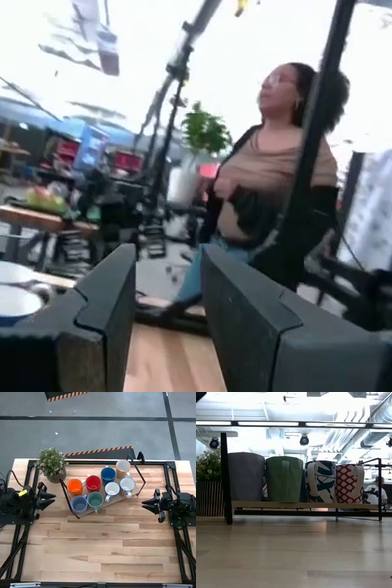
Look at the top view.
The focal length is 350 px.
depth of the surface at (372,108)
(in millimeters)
3240 mm
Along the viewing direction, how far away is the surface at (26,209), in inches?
70.7 in
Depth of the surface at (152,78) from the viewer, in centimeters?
466.7 cm
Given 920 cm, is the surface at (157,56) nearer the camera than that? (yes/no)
yes
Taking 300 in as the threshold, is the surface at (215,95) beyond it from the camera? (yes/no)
no
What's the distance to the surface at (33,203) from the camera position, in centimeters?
191.3 cm
